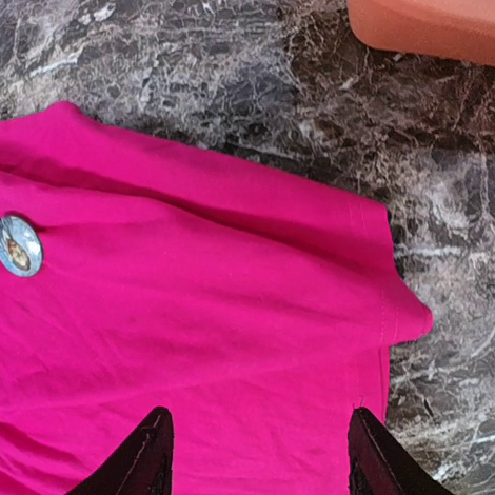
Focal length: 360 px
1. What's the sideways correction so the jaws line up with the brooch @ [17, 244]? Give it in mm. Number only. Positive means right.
-163
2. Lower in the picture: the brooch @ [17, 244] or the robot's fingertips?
the robot's fingertips
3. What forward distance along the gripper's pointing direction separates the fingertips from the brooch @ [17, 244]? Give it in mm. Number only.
121
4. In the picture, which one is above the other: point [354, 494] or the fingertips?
the fingertips
